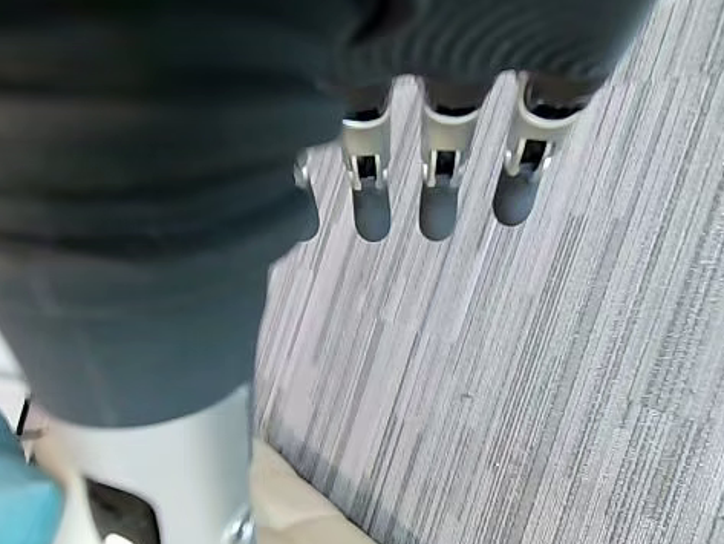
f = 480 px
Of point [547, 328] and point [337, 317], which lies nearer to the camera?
Point [547, 328].

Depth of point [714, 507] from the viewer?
495 mm.

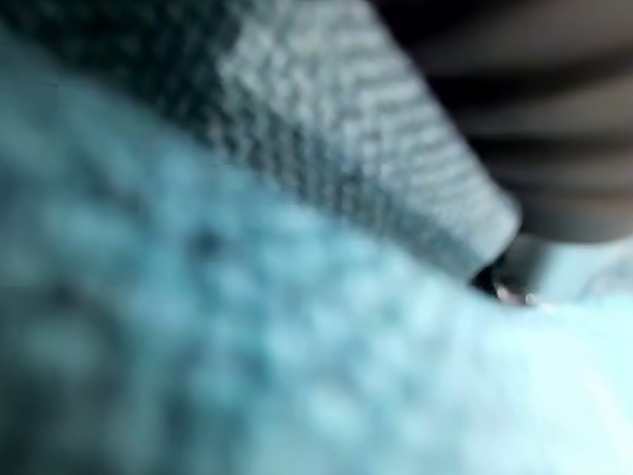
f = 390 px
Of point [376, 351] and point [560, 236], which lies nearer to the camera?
Point [376, 351].

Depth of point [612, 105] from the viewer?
92 mm.

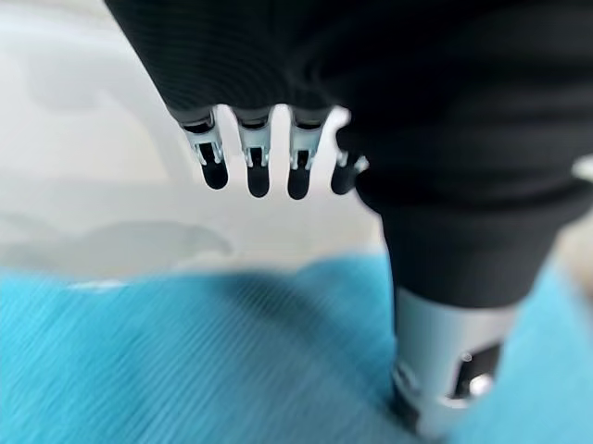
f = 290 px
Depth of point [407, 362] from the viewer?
83 mm.

